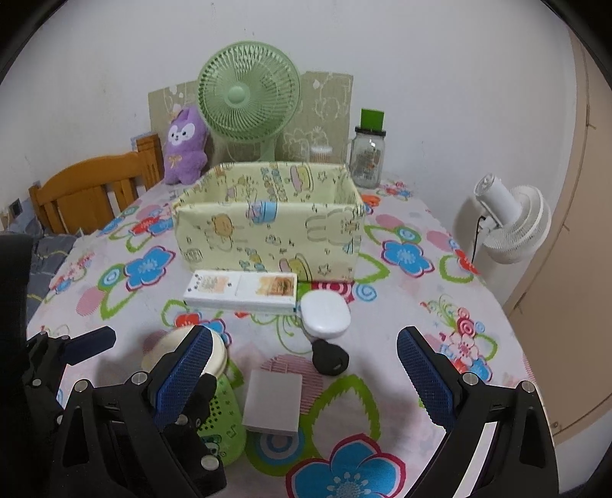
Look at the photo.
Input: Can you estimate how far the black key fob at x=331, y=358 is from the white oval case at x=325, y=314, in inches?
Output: ~1.6in
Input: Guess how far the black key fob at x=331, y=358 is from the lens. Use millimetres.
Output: ~190mm
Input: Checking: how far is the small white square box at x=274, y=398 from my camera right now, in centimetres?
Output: ~14.4cm
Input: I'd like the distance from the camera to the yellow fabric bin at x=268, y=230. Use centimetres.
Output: ~22.0cm
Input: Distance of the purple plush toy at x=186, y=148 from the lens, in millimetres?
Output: ~492mm
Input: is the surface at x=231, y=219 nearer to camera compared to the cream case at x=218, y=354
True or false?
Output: False
